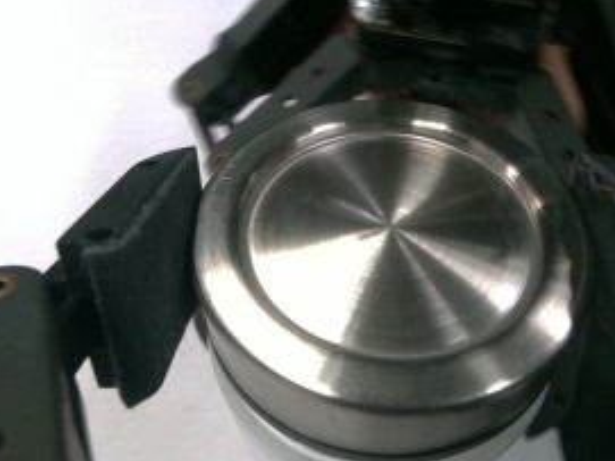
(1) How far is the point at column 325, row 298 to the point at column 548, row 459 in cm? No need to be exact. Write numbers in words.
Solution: Eighteen centimetres.
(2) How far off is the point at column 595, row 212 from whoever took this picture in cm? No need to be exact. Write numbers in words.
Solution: Nine centimetres.
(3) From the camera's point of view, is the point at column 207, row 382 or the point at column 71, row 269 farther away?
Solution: The point at column 207, row 382.
